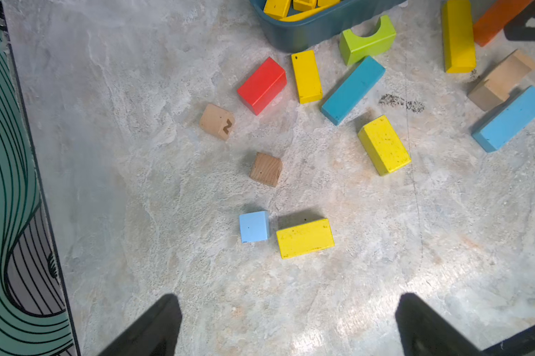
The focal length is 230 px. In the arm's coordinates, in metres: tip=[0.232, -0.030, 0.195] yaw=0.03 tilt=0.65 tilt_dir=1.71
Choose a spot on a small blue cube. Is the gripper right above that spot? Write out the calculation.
Small blue cube: at (254, 223)
Going straight down, the gripper lands at: (300, 247)
Gap right in the image: about -0.050 m
Gap up in the image: about 0.023 m
Image right, in the arm's axes = (cos(yaw), sin(yaw)) = (cos(0.03), sin(0.03)) = (1.000, 0.030)
Image up, in the arm's axes = (-sin(yaw), cos(yaw)) = (-0.030, 1.000)
Move = gap right * image right + gap up * image up = -0.050 * (1.000, 0.030) + 0.023 * (-0.030, 1.000) = (-0.051, 0.021) m
Target = tip + move = (0.232, -0.030) + (-0.051, 0.021) = (0.181, -0.009) m
Distance to move = sqrt((-0.051)^2 + 0.021^2) = 0.055 m
Lined up (within 0.02 m)? 0.055 >= 0.02, so no
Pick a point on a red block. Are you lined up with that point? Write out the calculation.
Red block: at (263, 86)
Going straight down, the gripper lands at: (300, 247)
Gap right in the image: about -0.043 m
Gap up in the image: about 0.173 m
Image right, in the arm's axes = (cos(yaw), sin(yaw)) = (cos(0.03), sin(0.03)) = (1.000, 0.030)
Image up, in the arm's axes = (-sin(yaw), cos(yaw)) = (-0.030, 1.000)
Move = gap right * image right + gap up * image up = -0.043 * (1.000, 0.030) + 0.173 * (-0.030, 1.000) = (-0.048, 0.172) m
Target = tip + move = (0.232, -0.030) + (-0.048, 0.172) = (0.184, 0.142) m
Distance to move = sqrt((-0.048)^2 + 0.172^2) = 0.179 m
Lined up (within 0.02 m)? 0.179 >= 0.02, so no
